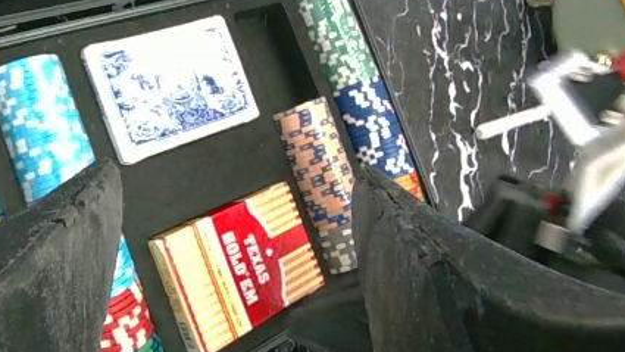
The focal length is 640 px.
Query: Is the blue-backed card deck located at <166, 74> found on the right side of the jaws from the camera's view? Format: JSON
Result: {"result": false}
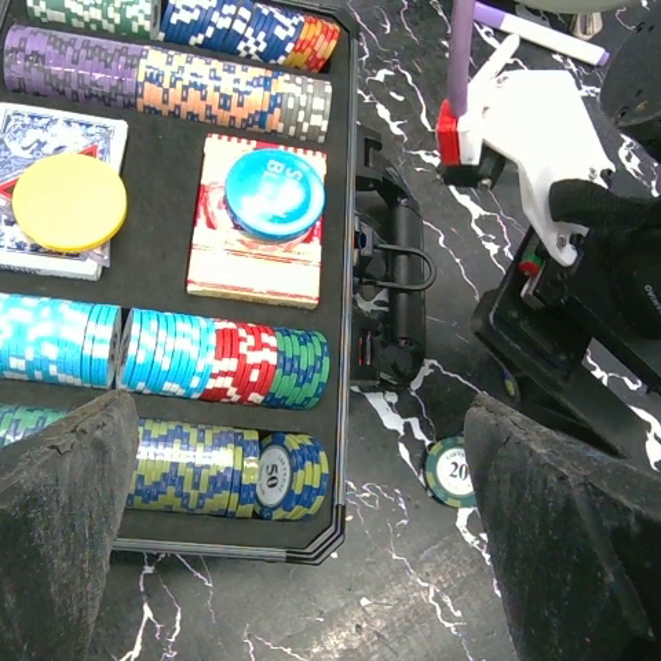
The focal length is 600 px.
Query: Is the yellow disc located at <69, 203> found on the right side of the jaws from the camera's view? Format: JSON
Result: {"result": false}
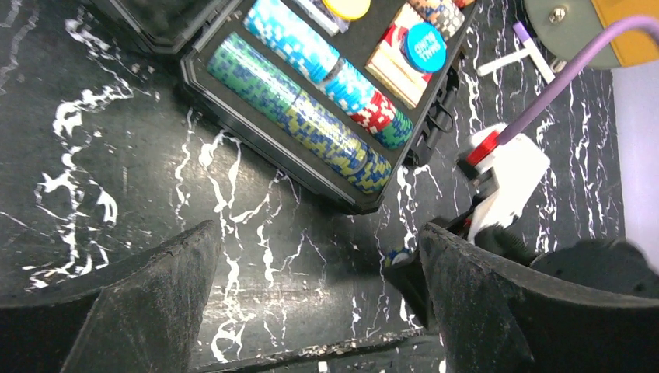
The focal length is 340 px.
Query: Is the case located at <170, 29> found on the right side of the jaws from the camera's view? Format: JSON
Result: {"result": false}
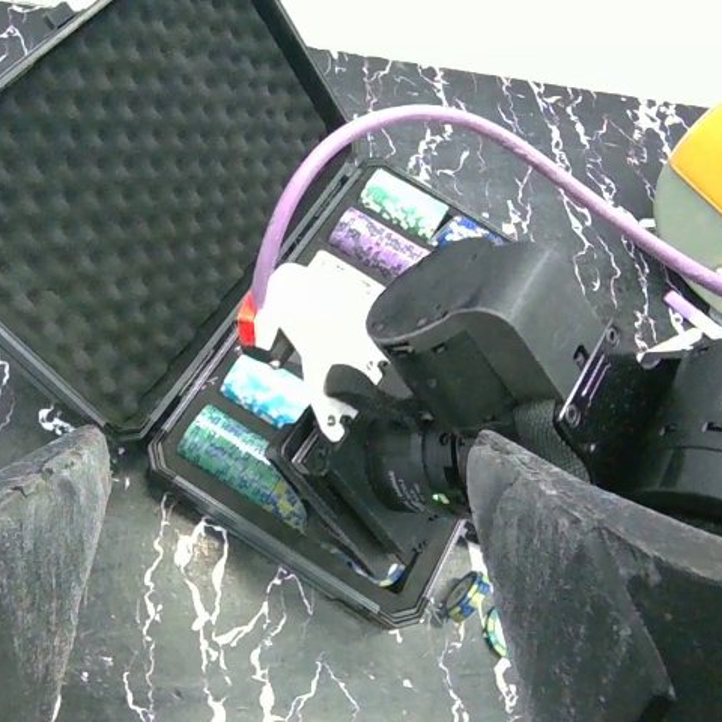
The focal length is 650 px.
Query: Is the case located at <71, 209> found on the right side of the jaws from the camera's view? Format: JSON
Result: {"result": false}
